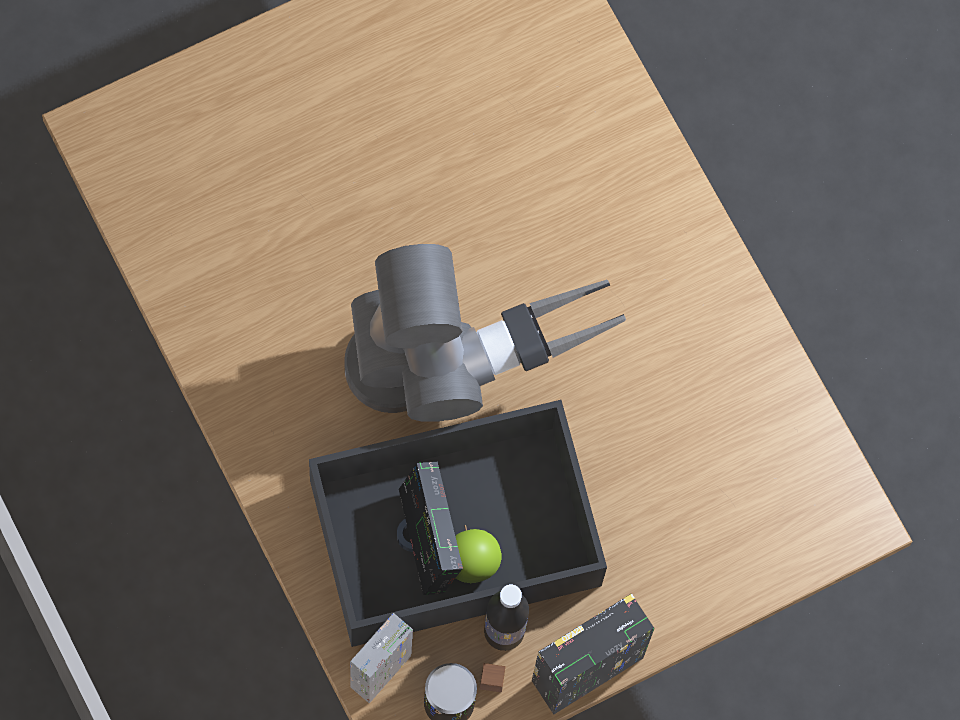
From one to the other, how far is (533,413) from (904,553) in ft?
3.45

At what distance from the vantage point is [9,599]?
226.09 inches

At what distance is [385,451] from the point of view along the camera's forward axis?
16.458 ft

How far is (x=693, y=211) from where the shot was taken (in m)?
5.25

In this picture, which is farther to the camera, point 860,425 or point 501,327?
point 860,425

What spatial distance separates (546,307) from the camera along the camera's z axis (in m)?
5.00

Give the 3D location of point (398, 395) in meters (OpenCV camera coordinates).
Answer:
(-0.121, 0.053, 5.109)

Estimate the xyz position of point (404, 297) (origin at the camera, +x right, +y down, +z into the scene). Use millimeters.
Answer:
(-105, -87, 4791)

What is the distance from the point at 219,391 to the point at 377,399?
0.787 feet

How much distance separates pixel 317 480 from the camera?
4979mm

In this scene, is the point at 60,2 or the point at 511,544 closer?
the point at 511,544

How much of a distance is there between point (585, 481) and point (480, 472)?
157 millimetres

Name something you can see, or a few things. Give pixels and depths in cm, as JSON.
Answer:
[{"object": "box", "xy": [430, 528], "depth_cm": 496.7}, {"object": "bottle", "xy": [506, 618], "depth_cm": 488.0}]

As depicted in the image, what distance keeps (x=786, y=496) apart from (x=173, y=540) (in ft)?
3.88

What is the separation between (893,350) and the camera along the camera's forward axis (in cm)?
592.3

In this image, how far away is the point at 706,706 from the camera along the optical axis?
5.73 meters

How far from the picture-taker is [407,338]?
15.834 ft

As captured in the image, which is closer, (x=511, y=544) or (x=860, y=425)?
(x=511, y=544)
